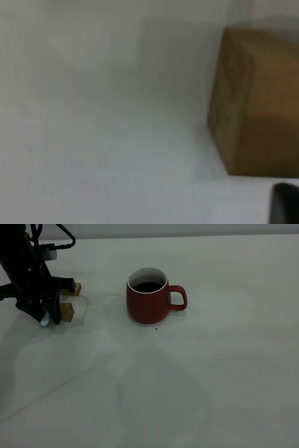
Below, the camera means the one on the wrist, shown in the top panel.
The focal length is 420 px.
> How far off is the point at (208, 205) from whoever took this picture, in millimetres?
Close to 171 mm.
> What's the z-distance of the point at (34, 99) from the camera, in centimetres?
Roughly 14.8 cm from the viewpoint.
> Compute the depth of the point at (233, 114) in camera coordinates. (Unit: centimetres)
I'd say 12.2 cm.
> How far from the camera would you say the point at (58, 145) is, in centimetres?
About 15.6 cm.
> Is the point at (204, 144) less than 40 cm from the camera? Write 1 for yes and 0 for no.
1
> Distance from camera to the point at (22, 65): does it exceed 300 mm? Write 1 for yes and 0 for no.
0
